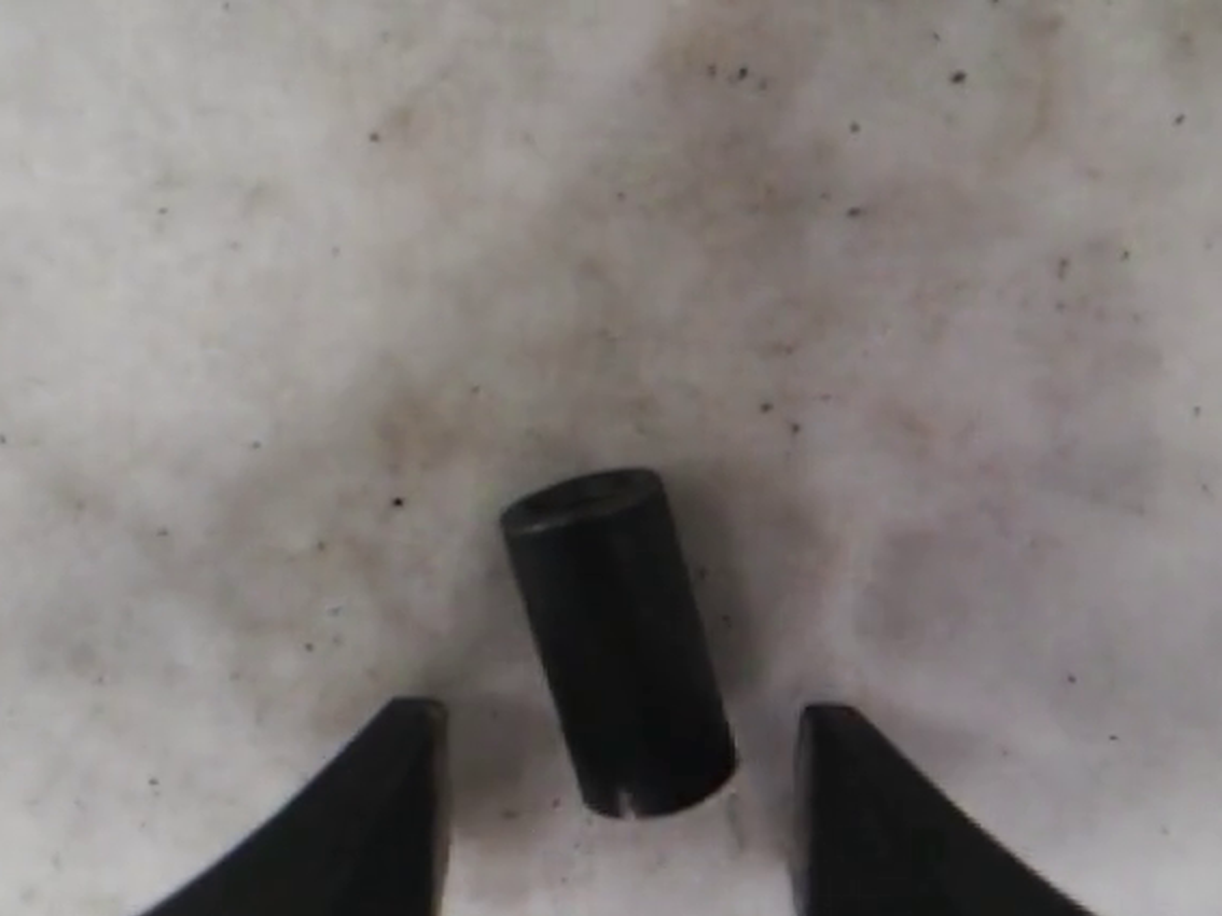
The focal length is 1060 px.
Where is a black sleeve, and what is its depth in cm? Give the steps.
Position in the image: (621, 643)
Opposite edges: (575, 479), (668, 814)
Size in the image = √((668 - 575)² + (814 - 479)²) = 348 px
Physical size ≈ 3.6 cm
Depth = focal length × physical size / size in the image = 1060 × 3.6 / 348 = 11.0 cm
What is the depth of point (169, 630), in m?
0.12
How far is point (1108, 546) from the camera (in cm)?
12.0
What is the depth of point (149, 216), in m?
0.11
